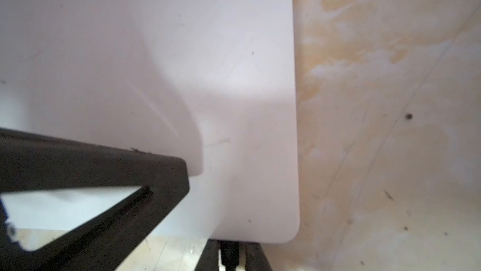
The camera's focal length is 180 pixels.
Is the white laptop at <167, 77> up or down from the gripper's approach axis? Move the gripper up.
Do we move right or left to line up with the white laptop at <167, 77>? For the white laptop at <167, 77>, it's left.
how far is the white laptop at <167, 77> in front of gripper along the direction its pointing 2.7 cm along the approach axis.
